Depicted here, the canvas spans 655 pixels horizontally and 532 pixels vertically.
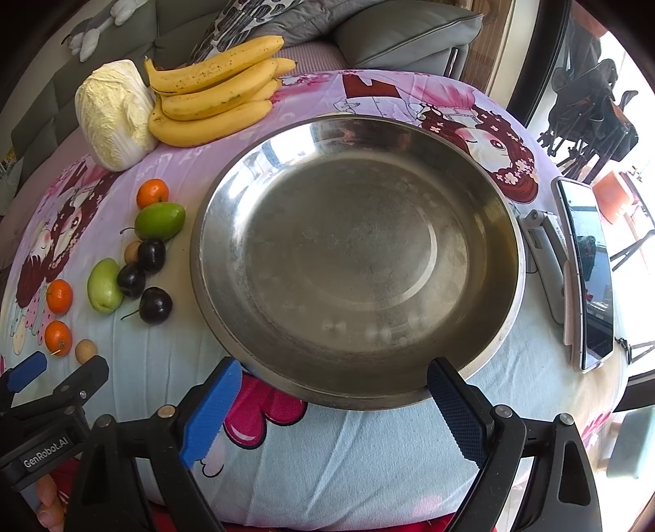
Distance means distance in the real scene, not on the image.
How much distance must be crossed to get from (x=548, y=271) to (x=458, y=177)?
0.12 metres

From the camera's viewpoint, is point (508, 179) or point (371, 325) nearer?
point (371, 325)

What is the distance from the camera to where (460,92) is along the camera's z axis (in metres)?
0.28

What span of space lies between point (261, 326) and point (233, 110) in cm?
26.6

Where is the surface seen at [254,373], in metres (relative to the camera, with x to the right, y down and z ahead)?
(-0.039, 0.042, 0.115)

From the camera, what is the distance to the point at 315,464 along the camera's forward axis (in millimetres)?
117

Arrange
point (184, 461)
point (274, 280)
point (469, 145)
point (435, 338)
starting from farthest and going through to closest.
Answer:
1. point (469, 145)
2. point (274, 280)
3. point (435, 338)
4. point (184, 461)

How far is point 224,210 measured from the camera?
0.17m

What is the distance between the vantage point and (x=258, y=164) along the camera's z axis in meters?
0.18

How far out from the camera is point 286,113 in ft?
0.83

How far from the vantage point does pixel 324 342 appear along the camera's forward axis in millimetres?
151

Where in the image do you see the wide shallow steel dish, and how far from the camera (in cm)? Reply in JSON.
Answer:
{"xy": [356, 262], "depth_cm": 17.2}

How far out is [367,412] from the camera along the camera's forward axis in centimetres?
12.8

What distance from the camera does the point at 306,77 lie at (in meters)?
0.31

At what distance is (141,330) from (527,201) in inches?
14.66

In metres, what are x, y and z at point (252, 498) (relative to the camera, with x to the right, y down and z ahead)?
(-0.048, 0.126, 0.106)

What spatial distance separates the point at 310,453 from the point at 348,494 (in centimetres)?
3.5

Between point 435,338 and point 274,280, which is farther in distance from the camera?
point 274,280
